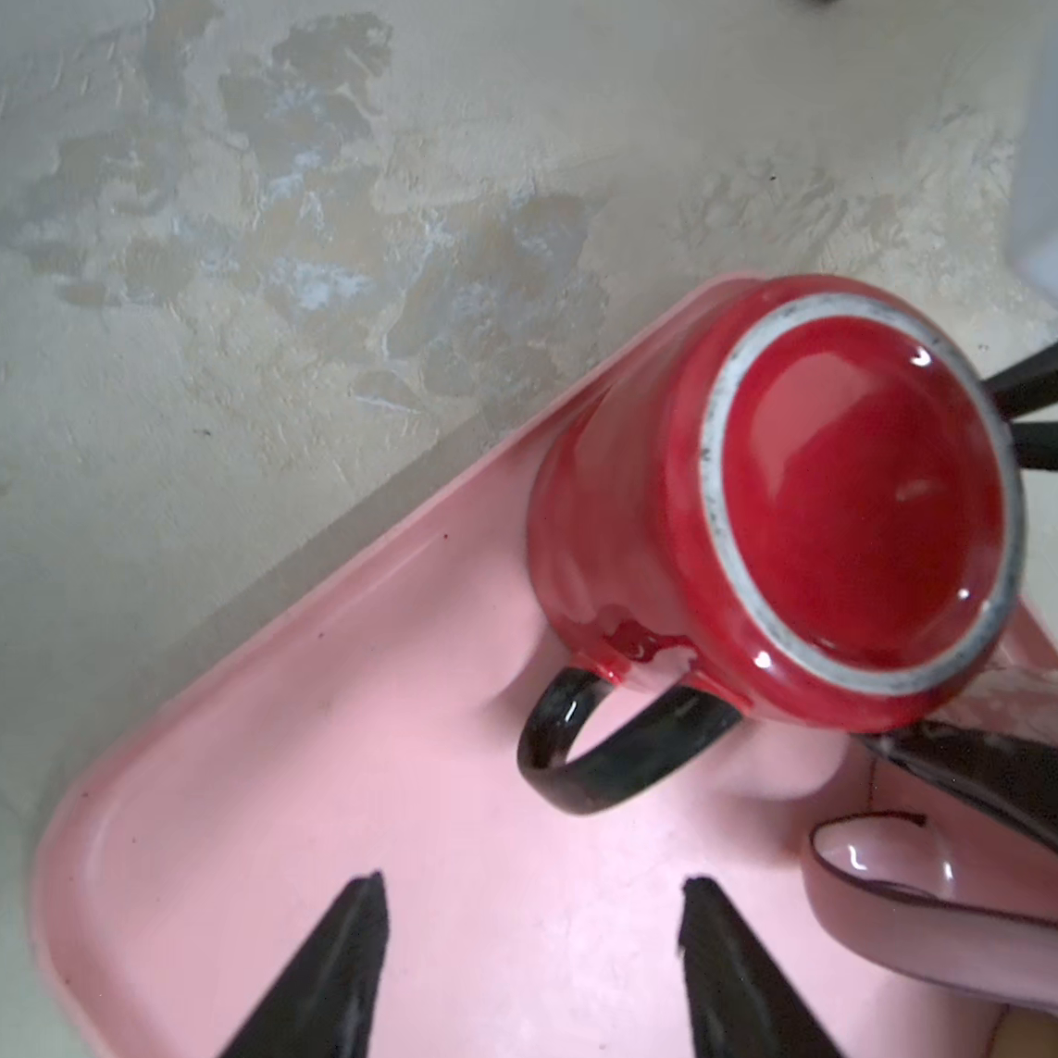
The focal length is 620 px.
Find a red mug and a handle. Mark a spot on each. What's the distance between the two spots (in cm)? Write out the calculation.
Red mug: at (776, 518), depth: about 11.0 cm
Handle: at (683, 722), depth: about 11.7 cm
Offset in the image plane: about 3.9 cm
Depth offset = 11.7 - 11.0 = 0.7 cm
Distance = sqrt(offset in the image plane^2 + depth offset^2) = sqrt(3.9^2 + 0.7^2) = 4.0 cm
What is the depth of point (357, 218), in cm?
19.1
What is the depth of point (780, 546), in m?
0.109
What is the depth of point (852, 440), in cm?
11.7
